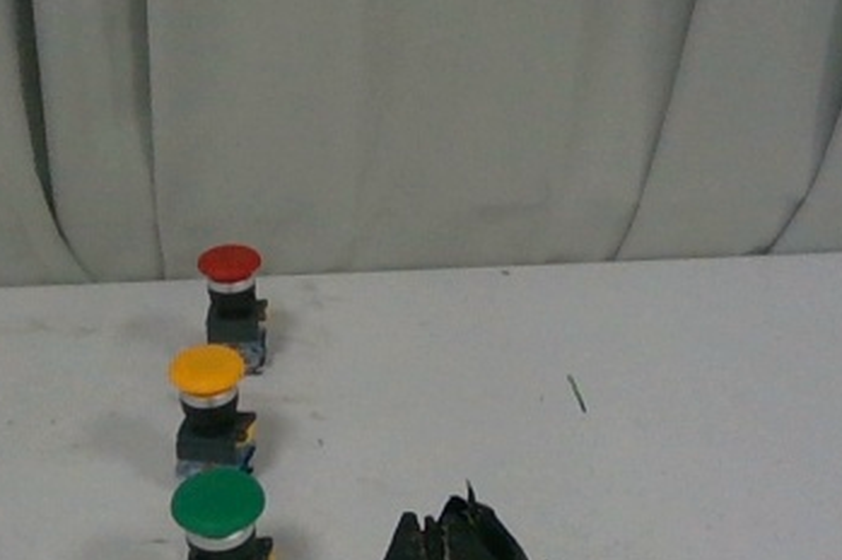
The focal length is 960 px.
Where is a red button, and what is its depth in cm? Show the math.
Location: (230, 261)
Endpoints: (199, 264), (259, 264)
Size in the image = 259 - 199 = 60 px
True size ≈ 3.6 cm
Distance = focal length * true size / size in the image = 960 * 3.6 / 60 = 57.6 cm
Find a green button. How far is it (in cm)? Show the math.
Location: (220, 503)
Endpoints: (172, 503), (264, 503)
Size in the image = 264 - 172 = 92 px
True size ≈ 3.8 cm
Distance = focal length * true size / size in the image = 960 * 3.8 / 92 = 39.7 cm
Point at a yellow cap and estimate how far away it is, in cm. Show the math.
Location: (203, 370)
Endpoints: (170, 370), (244, 370)
Size in the image = 244 - 170 = 74 px
True size ≈ 3.7 cm
Distance = focal length * true size / size in the image = 960 * 3.7 / 74 = 48.0 cm
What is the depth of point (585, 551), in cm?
46.4
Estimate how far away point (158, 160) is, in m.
0.642
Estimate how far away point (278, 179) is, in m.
0.658
